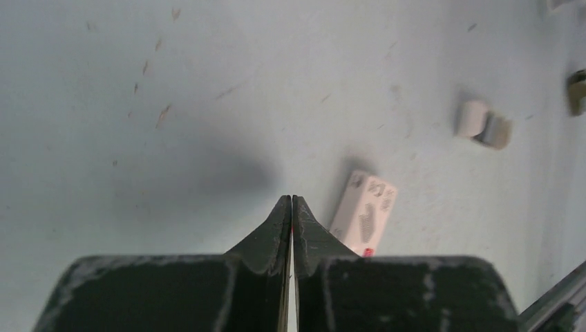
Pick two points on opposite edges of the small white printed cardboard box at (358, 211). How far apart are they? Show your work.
Real span ≈ 3.1 cm
Edges: (340, 204), (385, 222)
Apparent span = √((385 - 340)² + (222 - 204)²) = 48 px
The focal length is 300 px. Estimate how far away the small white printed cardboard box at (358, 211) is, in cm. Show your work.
Depth = focal length · real span / apparent span = 300 · 3.1 / 48 = 19.4 cm
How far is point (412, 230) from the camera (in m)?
0.233
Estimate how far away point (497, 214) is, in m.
0.315
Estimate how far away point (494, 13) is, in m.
0.270
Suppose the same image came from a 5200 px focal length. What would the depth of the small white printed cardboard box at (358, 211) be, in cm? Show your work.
Depth = focal length · real span / apparent span = 5200 · 3.1 / 48 = 335.8 cm
